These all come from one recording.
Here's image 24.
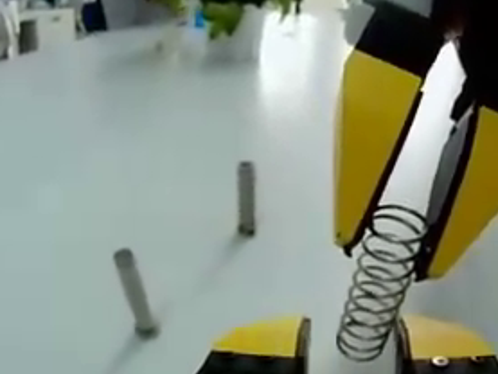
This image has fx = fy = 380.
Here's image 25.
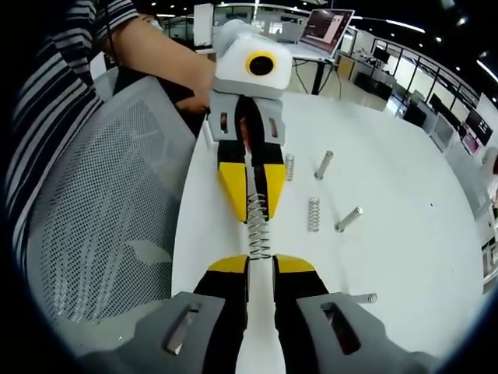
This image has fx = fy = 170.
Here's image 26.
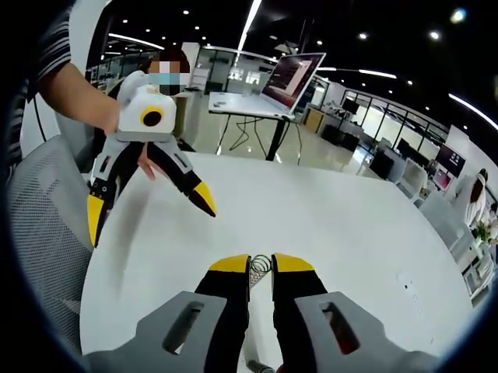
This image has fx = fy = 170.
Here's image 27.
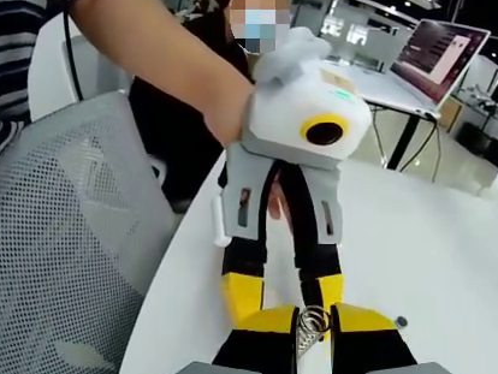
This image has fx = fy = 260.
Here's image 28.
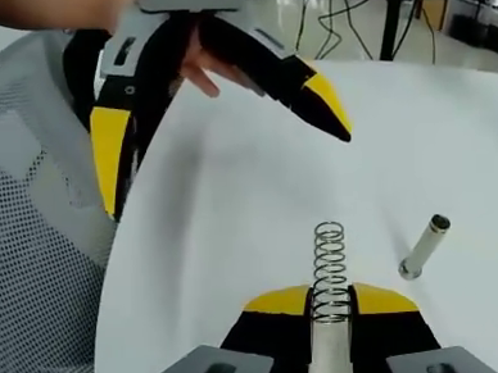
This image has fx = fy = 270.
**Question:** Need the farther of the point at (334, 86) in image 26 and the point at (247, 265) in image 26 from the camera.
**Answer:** Checking the point at (334, 86) in image 26 against the point at (247, 265) in image 26, the farther from the camera turns out to be the point at (334, 86) in image 26.

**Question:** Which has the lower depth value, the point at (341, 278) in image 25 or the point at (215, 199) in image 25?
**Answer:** Of the point at (341, 278) in image 25 and the point at (215, 199) in image 25, the shallower in depth is the point at (341, 278) in image 25.

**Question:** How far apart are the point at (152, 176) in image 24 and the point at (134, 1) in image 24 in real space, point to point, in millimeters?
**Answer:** The straight-line distance between the point at (152, 176) in image 24 and the point at (134, 1) in image 24 is 1176 mm.

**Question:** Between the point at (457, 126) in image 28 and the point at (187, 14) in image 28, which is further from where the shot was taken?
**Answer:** Seen from the camera, of the point at (187, 14) in image 28 and the point at (457, 126) in image 28 the further one is the point at (457, 126) in image 28.

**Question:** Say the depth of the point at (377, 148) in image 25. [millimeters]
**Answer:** From the look of it, the point at (377, 148) in image 25 is 357 mm from the camera.

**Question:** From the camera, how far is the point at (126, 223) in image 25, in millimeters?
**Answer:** The distance between the camera and the point at (126, 223) in image 25 comes out to 160 mm.

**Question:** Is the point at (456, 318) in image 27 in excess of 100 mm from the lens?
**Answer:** Yes

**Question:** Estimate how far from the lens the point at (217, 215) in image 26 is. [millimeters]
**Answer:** The distance between the lens and the point at (217, 215) in image 26 is 289 mm.

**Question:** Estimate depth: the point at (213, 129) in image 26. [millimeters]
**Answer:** The distance between the lens and the point at (213, 129) in image 26 is 2826 mm.

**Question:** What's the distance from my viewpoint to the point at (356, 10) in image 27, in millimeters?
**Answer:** Seen from the camera, the point at (356, 10) in image 27 lies at a depth of 3890 mm.

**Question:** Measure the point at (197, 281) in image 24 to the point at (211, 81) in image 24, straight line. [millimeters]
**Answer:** As the crow flies, the point at (197, 281) in image 24 to the point at (211, 81) in image 24 is 492 mm.

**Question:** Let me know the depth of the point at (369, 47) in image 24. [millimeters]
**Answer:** The camera sees the point at (369, 47) in image 24 at a depth of 91 mm.

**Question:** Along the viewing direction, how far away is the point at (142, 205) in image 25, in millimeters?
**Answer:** Looking through the camera, the point at (142, 205) in image 25 is about 192 mm away.

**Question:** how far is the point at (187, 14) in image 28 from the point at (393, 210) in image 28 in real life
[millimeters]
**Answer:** The straight-line distance between the point at (393, 210) in image 28 and the point at (187, 14) in image 28 is 218 mm.

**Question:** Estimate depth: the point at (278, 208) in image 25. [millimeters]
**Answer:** The point at (278, 208) in image 25 appears at a camera distance of 235 mm.

